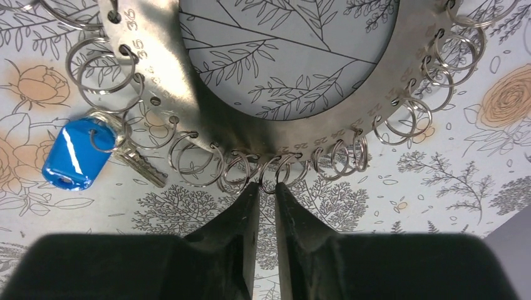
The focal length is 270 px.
Prompt: Suppose the image is cut in two down the middle and only the left piece is saved. Is the blue key at 74,162 in the saved piece?
Response: yes

Prompt: If air were blown at the bare silver key at 126,154 from the outside inward toward the photo's middle, which way would the bare silver key at 126,154 be pushed, left or right?
Response: right

Prompt: If a grasp were aimed at the exact centre of this view, on which side of the blue key at 74,162 would the gripper close, left or right?
Response: right

